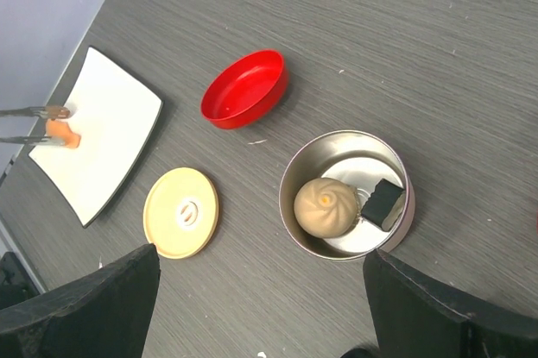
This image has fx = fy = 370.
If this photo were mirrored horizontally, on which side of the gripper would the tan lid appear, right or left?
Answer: right
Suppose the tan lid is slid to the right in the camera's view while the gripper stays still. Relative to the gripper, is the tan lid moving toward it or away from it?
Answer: toward it
